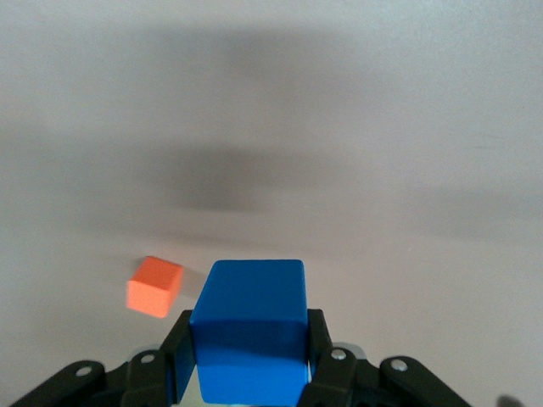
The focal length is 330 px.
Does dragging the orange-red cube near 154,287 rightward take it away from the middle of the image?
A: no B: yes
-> A: no
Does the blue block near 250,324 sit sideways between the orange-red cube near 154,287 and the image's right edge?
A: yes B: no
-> A: yes
